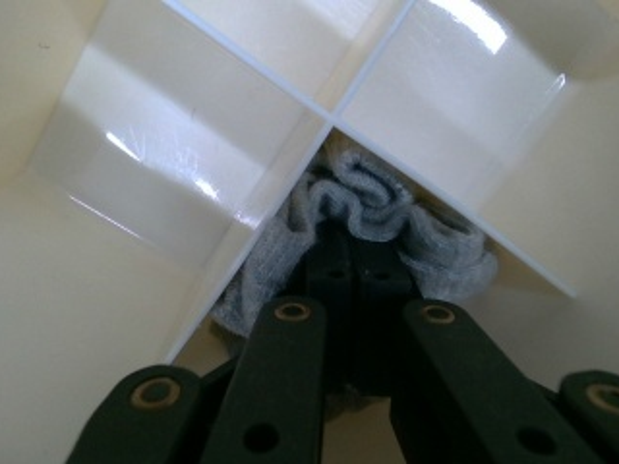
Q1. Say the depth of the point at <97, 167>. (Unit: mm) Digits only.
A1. 115

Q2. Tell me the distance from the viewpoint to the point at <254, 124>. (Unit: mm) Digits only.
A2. 114

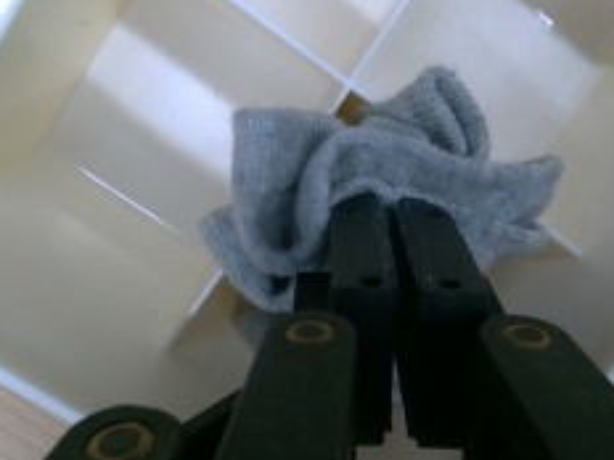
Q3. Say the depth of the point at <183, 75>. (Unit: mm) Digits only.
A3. 153

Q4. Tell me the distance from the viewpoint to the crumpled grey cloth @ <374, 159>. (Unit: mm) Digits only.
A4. 94

